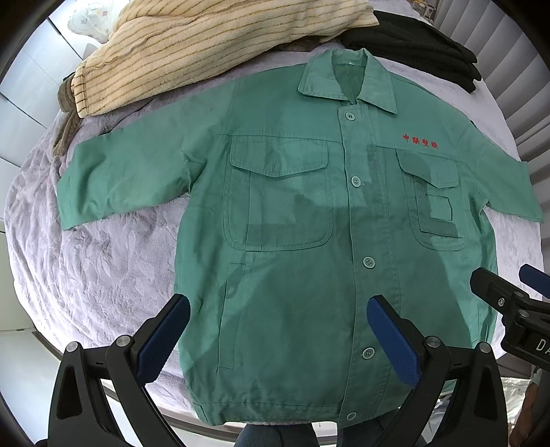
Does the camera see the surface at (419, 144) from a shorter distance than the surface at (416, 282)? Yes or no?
no
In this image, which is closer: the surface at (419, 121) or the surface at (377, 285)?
the surface at (377, 285)
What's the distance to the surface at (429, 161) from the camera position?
0.244 m
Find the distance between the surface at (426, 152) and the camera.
0.247 m
